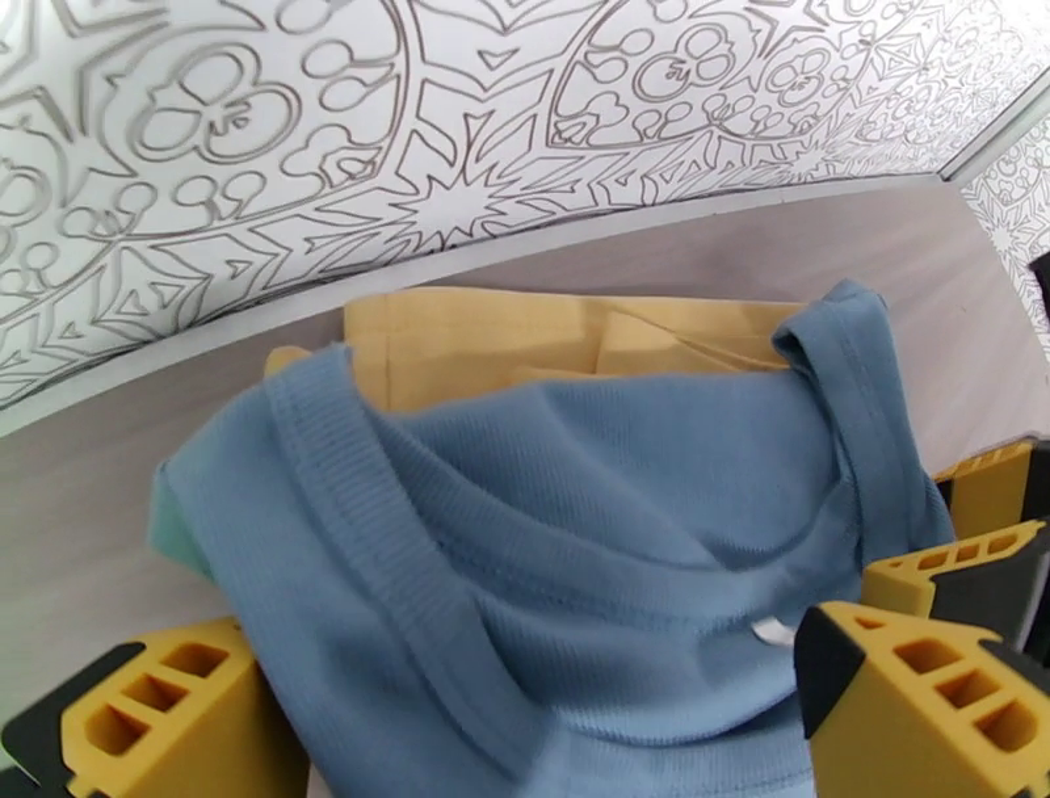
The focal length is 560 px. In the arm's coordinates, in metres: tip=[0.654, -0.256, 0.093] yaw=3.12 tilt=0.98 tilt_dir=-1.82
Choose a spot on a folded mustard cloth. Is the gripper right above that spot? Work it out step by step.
Folded mustard cloth: pixel (525, 340)
Where the gripper would land: (515, 657)
Offset right in the picture ≈ 0.010 m
Offset up in the picture ≈ 0.097 m
Picture right, in the arm's axes = (cos(yaw), sin(yaw)) = (cos(3.12), sin(3.12)) = (-1.000, 0.022)
Picture up, in the arm's axes = (-sin(yaw), cos(yaw)) = (-0.022, -1.000)
Move = offset right × picture right + offset up × picture up = 0.010 × (-1.000, 0.022) + 0.097 × (-0.022, -1.000) = (-0.012, -0.097) m
Target = tip + move = (0.654, -0.256) + (-0.012, -0.097) = (0.642, -0.353) m
Length of the move = √((-0.012)² + (-0.097)²) = 0.098 m
Lined up (within 0.02 m)? 0.098 ≥ 0.02, so no
